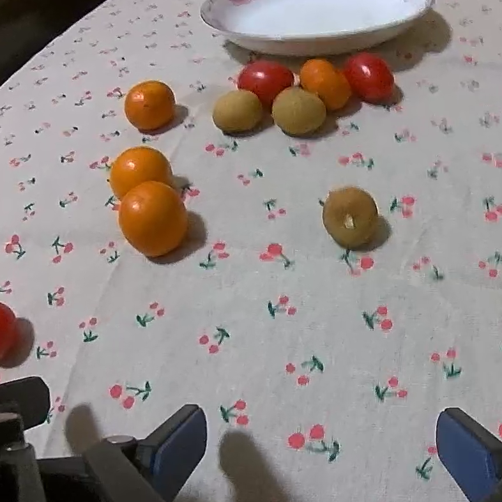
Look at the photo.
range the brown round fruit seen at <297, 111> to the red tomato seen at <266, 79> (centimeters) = 4
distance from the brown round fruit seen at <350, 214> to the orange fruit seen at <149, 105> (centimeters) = 16
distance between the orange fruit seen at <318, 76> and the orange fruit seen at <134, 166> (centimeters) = 12
